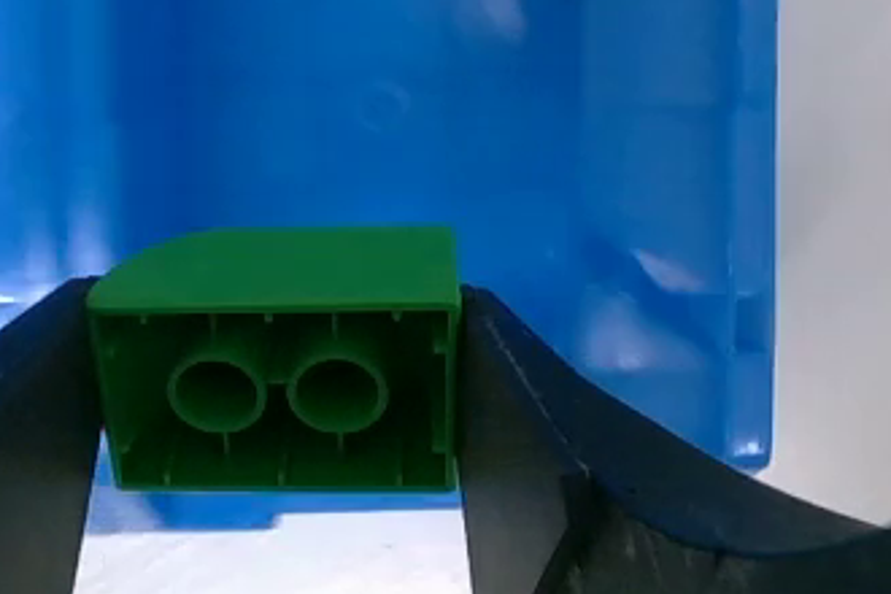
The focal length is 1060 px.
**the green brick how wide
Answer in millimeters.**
approx. 45 mm

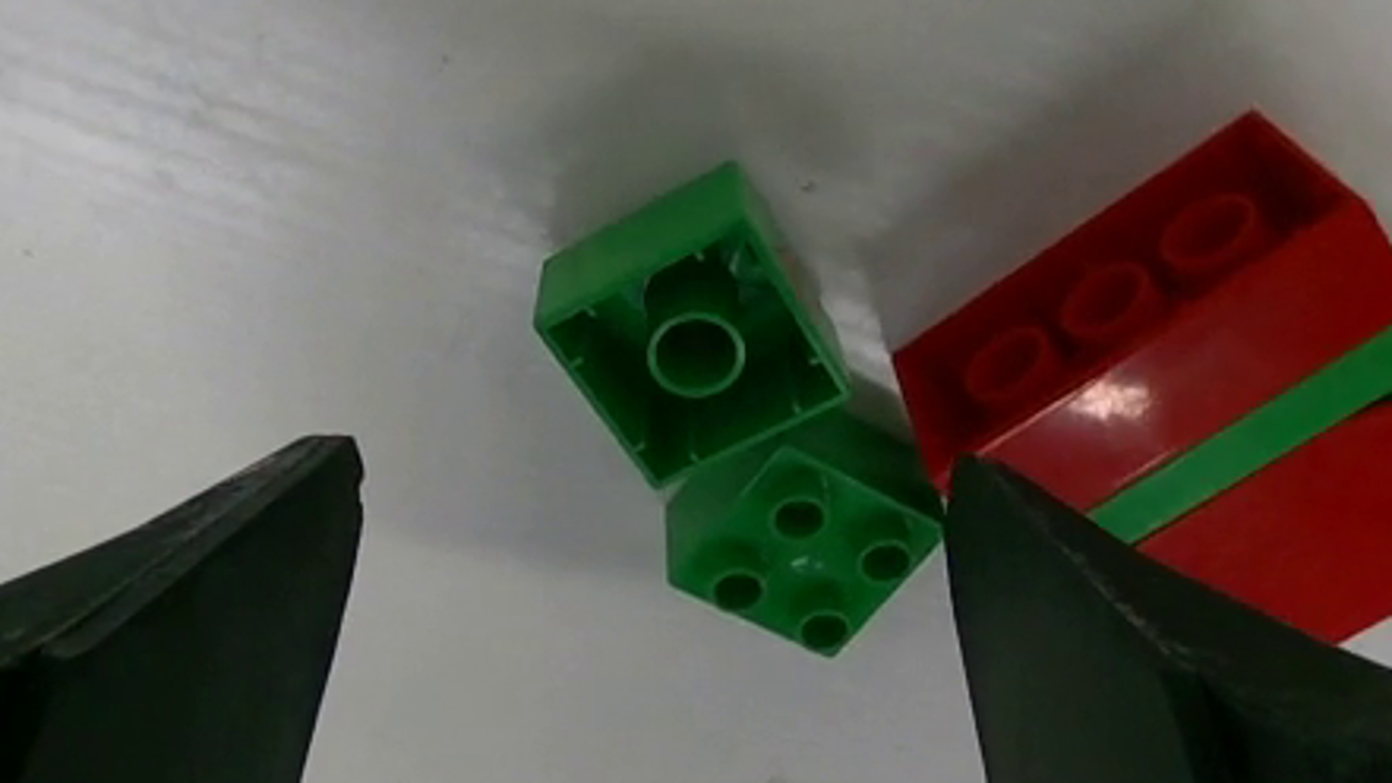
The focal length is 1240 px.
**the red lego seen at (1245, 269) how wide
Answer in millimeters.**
approx. 35 mm

